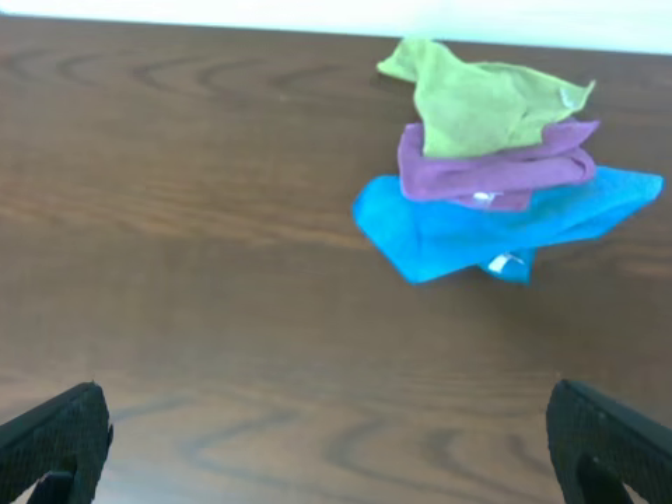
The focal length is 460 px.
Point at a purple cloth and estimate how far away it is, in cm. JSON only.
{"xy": [487, 182], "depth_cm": 49.1}
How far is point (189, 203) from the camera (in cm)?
54.3
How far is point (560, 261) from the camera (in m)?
0.505
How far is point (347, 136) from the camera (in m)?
0.581
